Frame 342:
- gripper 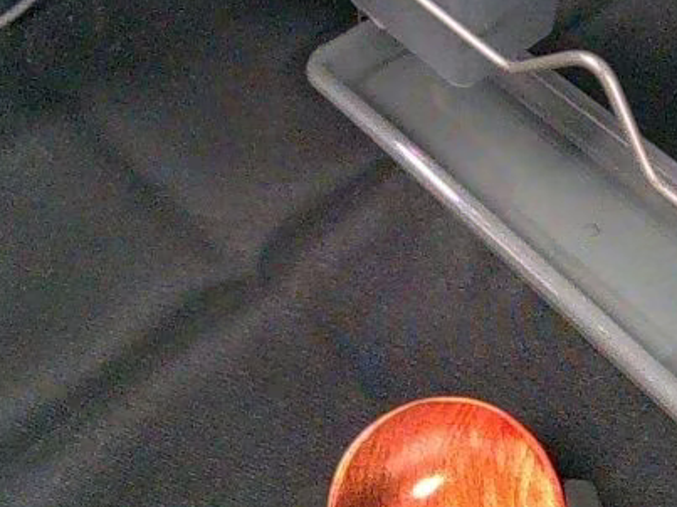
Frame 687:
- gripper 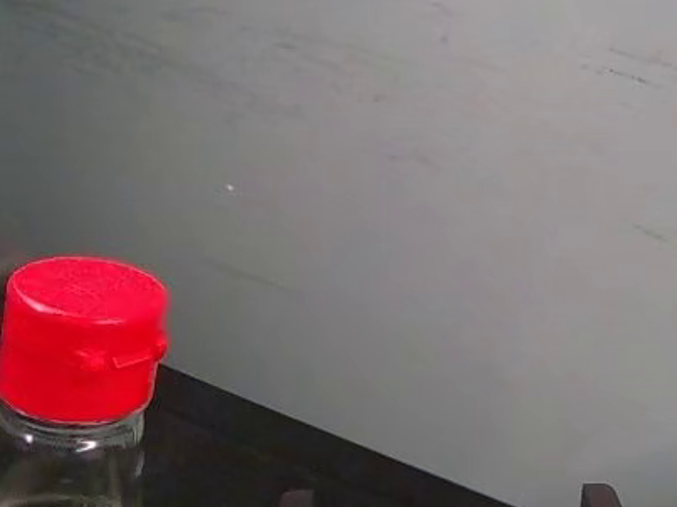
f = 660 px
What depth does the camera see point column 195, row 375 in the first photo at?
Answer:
0.221 m
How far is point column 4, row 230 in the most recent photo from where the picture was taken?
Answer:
0.825 m
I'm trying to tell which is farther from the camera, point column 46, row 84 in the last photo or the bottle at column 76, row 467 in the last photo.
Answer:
Point column 46, row 84 in the last photo
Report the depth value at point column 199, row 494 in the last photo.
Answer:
0.337 m
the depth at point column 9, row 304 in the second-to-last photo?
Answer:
0.242 m
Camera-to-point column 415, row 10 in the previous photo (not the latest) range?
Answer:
0.199 m
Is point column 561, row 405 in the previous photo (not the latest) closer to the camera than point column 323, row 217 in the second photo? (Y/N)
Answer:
Y
